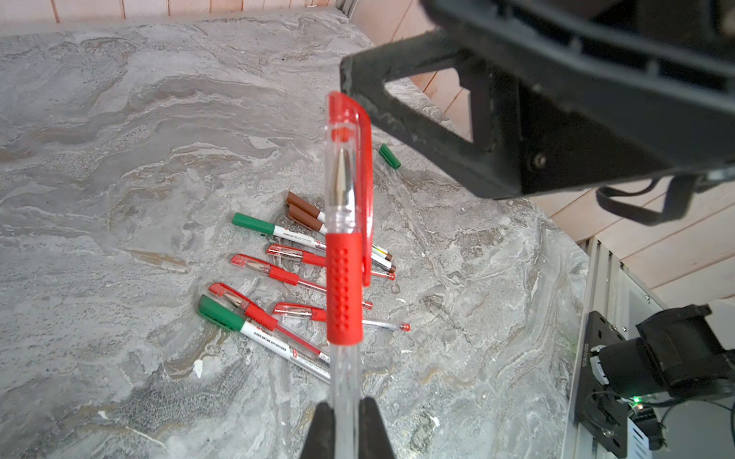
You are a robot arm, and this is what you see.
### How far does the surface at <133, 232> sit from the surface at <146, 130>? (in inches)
about 4.7 inches

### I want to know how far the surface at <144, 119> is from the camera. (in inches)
about 13.1 inches

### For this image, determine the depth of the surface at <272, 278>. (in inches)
about 12.3 inches

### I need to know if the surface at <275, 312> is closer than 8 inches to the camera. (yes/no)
no

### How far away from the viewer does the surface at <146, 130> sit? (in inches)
about 12.9 inches

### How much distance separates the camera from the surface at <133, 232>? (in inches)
about 10.6 inches

